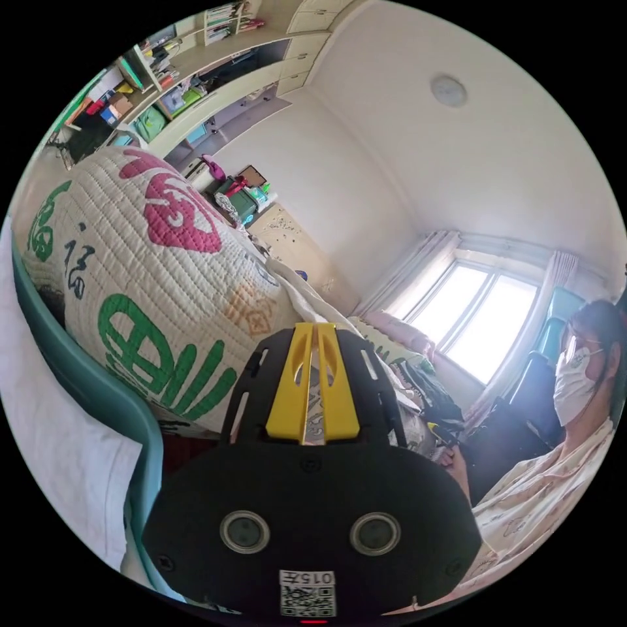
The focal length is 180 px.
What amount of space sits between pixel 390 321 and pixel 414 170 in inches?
103.85

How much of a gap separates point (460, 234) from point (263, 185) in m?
3.479

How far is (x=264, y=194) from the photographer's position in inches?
86.23

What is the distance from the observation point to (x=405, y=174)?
2450mm

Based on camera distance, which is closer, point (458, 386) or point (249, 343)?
point (249, 343)

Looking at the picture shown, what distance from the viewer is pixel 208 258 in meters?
0.243

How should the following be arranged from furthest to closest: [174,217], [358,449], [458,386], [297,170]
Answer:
[297,170], [458,386], [174,217], [358,449]

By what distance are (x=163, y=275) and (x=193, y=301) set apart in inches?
2.15

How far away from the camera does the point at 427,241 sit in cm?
304.6

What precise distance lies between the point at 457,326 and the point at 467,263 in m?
1.368

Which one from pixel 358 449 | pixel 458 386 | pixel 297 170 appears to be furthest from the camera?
pixel 297 170

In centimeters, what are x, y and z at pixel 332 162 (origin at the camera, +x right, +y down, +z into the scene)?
(25.7, -268.8, 243.8)

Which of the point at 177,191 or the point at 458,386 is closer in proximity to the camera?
the point at 177,191

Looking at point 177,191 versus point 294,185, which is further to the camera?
point 294,185

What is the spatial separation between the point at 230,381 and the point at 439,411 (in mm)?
1067

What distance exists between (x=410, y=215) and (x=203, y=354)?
4.373 m

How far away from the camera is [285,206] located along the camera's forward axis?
2.549m

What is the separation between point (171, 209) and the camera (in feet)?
0.600

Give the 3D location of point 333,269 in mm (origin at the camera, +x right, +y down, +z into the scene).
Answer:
(284, -918, 3252)

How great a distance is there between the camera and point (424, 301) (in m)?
2.889

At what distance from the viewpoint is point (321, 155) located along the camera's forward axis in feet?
7.670

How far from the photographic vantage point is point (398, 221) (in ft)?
10.702

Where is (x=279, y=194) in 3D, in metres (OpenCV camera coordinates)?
(-0.593, -1.953, 2.447)
